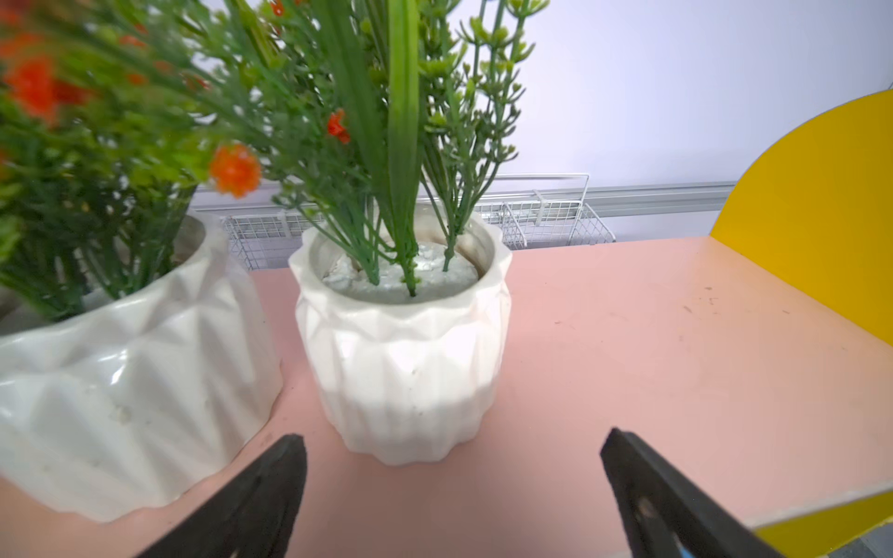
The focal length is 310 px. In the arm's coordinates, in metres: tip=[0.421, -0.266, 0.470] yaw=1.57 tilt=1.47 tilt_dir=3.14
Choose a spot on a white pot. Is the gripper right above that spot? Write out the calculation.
White pot: pixel (141, 388)
Where the gripper would land: (446, 524)
Gap right in the image ≈ -0.098 m
Gap up in the image ≈ 0.012 m
Image right, in the arm's axes = (cos(yaw), sin(yaw)) = (cos(1.57), sin(1.57)) = (0.001, 1.000)
Image up, in the arm's axes = (-sin(yaw), cos(yaw)) = (-1.000, 0.001)
Move = gap right * image right + gap up * image up = -0.098 * (0.001, 1.000) + 0.012 * (-1.000, 0.001) = (-0.012, -0.098) m
New position = tip + move = (0.421, -0.266) + (-0.012, -0.098) = (0.409, -0.364) m
Length of the move = sqrt((-0.012)^2 + (-0.098)^2) = 0.099 m
Lined up (within 0.02 m)? 0.099 >= 0.02, so no
